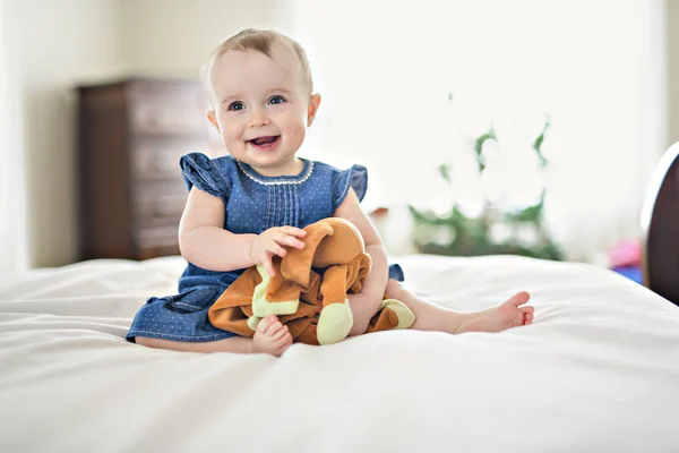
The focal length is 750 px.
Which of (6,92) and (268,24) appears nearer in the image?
(6,92)

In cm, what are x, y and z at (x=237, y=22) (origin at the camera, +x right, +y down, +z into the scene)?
(-67, -133, 489)

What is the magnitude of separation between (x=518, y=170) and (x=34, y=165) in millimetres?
2722

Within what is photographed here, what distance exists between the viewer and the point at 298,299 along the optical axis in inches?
44.1

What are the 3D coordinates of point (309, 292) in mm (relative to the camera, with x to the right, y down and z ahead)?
(-47, 104, 1177)

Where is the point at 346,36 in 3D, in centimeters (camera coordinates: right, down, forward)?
(4, -114, 451)

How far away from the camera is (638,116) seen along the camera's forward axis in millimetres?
4137

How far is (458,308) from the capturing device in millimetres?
1408

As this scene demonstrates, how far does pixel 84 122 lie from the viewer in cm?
439

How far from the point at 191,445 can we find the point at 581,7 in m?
3.96

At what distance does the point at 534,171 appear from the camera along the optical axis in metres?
4.25

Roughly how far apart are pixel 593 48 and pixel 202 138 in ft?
7.47

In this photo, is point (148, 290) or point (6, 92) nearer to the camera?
point (148, 290)

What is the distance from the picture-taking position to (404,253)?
14.8 feet

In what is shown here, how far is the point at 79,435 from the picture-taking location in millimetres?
761

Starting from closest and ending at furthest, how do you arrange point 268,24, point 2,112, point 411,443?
1. point 411,443
2. point 2,112
3. point 268,24

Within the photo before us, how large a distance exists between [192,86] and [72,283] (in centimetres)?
294

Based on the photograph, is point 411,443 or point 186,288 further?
point 186,288

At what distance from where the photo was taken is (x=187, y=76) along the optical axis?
4691mm

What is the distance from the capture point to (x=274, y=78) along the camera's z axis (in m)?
1.27

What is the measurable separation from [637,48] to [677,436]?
3.79 m

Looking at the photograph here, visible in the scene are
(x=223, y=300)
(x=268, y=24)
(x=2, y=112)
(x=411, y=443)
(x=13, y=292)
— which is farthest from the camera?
(x=268, y=24)

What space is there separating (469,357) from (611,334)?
267 mm
